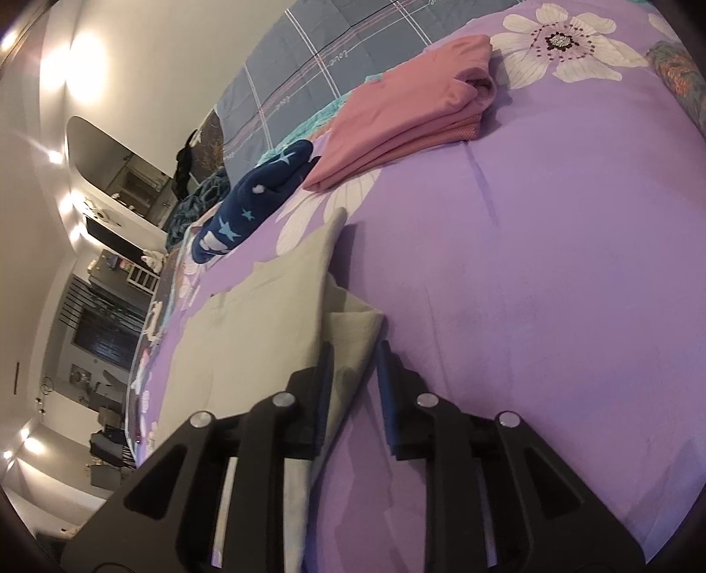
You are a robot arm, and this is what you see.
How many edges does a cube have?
Twelve edges
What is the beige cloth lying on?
The beige cloth is lying on the purple floral bedspread.
Need to know if the folded pink garment at x=411, y=119 is further from the camera than the grey plaid blanket at x=336, y=49.
Nope
how far apart the spot at pixel x=307, y=349 and the folded pink garment at x=411, y=119
~7.1 in
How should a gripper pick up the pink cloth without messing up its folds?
Grip all of its folded layers together and lift it slowly, keeping it level.
What distance is the spot at pixel x=166, y=109 from the camera at?
Somewhere near 44.3 in.
More than 77 in between the camera and the spot at pixel x=215, y=98?
Nope
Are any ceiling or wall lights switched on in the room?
Yes, several bright lights are on at the left side of the photo.
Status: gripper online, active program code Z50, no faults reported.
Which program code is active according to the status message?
Z50
